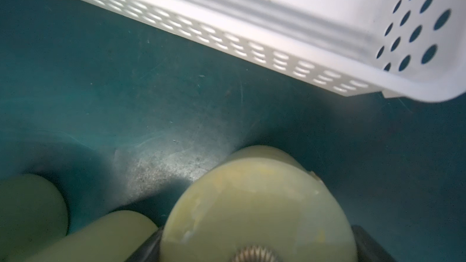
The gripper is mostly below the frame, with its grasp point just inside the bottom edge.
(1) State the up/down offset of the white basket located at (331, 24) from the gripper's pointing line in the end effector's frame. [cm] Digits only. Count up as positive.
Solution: 8.9
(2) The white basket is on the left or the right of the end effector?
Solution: right
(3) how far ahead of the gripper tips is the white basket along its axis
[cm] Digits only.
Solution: 11.8
